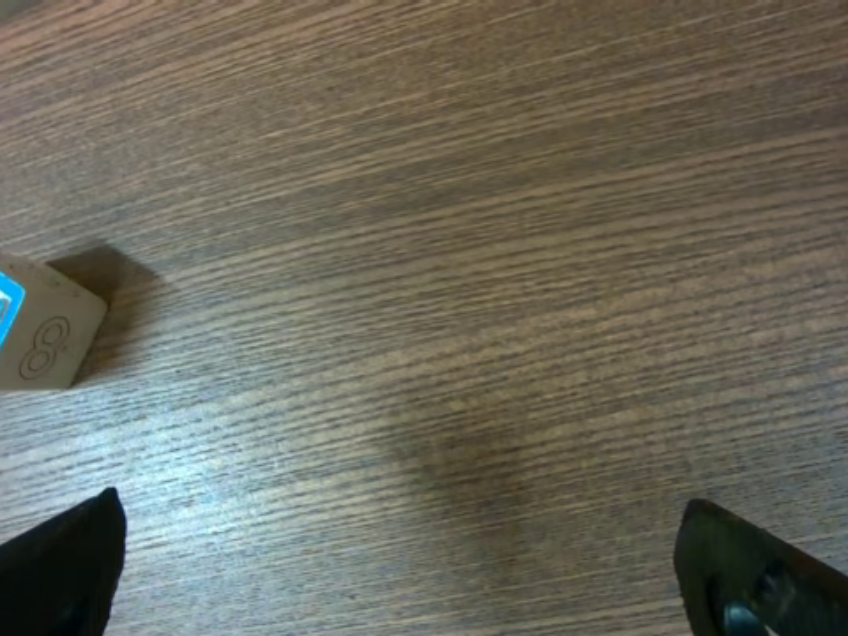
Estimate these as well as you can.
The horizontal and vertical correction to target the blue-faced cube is 99mm to the left and 12mm up.
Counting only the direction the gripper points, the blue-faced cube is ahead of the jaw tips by 56mm.
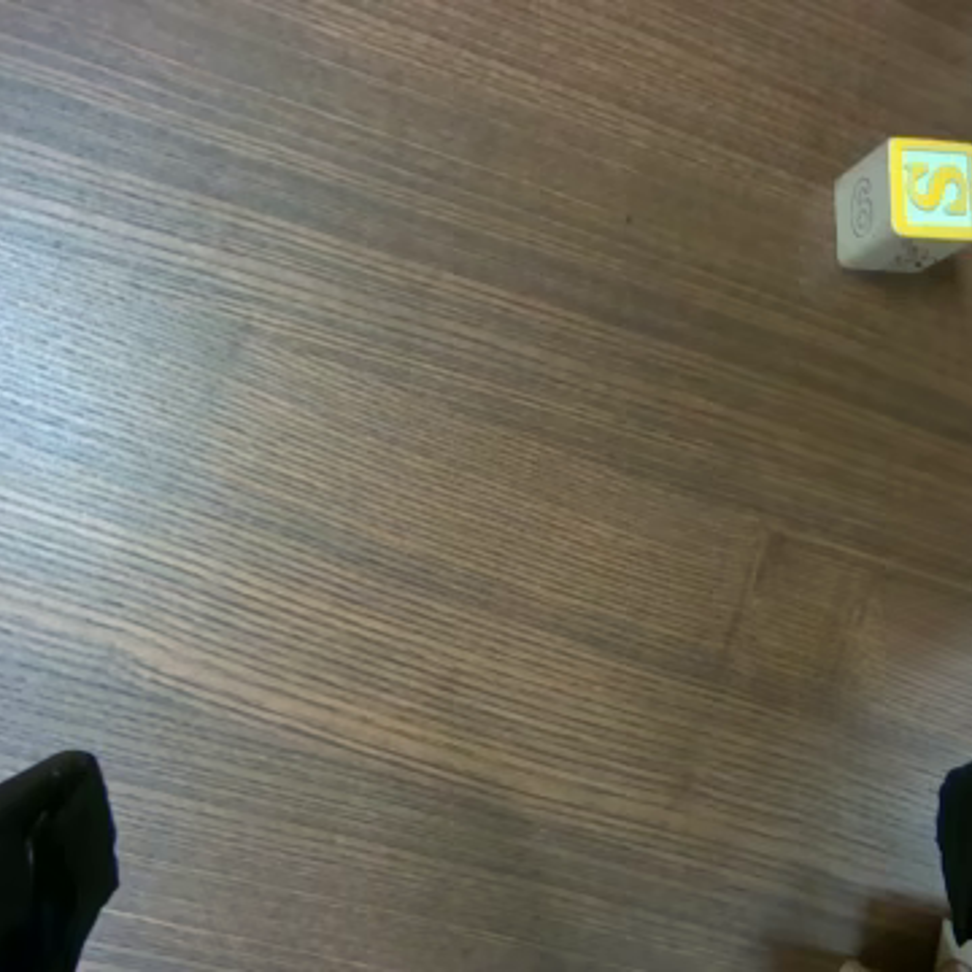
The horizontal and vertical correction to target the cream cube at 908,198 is 106mm to the right and 36mm up.
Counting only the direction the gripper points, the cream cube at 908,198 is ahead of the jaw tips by 194mm.
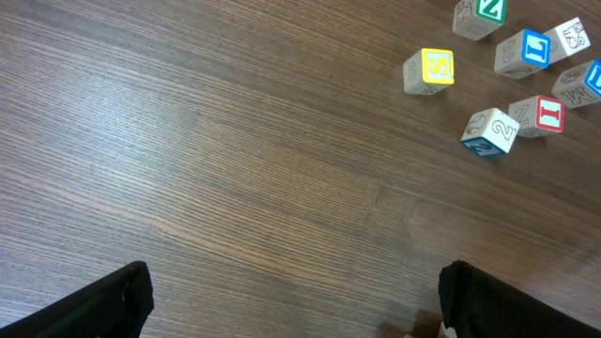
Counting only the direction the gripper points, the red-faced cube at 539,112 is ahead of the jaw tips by 196mm.
